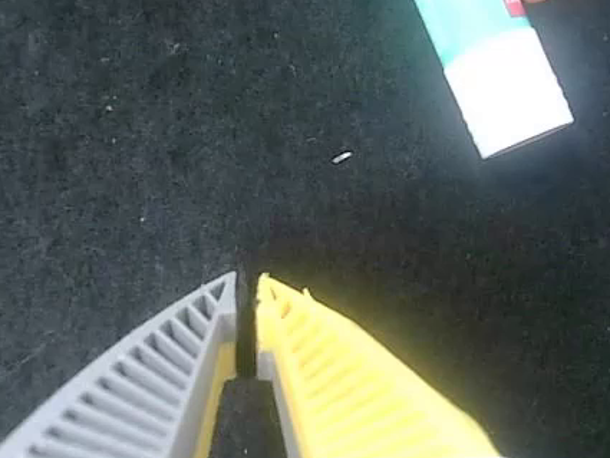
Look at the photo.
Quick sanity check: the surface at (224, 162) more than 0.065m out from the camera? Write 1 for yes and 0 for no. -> 1
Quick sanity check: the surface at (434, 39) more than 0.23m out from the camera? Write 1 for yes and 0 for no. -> 0
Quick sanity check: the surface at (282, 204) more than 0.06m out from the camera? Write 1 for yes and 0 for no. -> 1
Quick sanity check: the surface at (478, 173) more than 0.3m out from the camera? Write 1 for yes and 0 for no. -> 0
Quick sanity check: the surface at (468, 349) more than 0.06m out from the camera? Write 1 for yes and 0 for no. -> 1
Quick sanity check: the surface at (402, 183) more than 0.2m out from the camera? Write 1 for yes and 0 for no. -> 0
